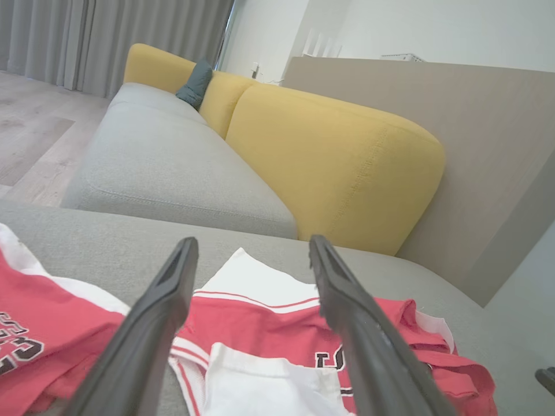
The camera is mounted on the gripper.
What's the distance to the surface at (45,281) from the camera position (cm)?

That's 21.5 cm.

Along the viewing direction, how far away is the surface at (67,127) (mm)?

The camera is 1747 mm from the surface at (67,127).

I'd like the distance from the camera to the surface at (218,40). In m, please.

The camera is 3.359 m from the surface at (218,40).

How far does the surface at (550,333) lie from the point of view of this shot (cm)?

Depth: 76.2 cm.

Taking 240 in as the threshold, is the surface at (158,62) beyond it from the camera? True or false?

false

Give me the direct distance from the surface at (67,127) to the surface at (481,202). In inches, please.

87.0 in

